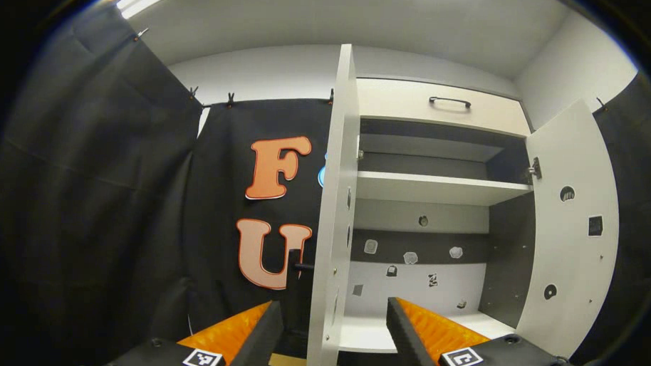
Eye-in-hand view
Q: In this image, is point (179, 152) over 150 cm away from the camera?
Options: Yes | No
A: No
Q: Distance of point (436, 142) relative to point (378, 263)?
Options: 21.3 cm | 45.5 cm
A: 45.5 cm
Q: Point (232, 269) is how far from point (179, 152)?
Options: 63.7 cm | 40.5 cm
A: 63.7 cm
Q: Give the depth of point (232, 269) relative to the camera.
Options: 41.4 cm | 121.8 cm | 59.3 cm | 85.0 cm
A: 85.0 cm
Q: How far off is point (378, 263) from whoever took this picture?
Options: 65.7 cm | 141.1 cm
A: 65.7 cm
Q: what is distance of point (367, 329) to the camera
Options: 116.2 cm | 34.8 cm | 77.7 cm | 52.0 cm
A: 52.0 cm
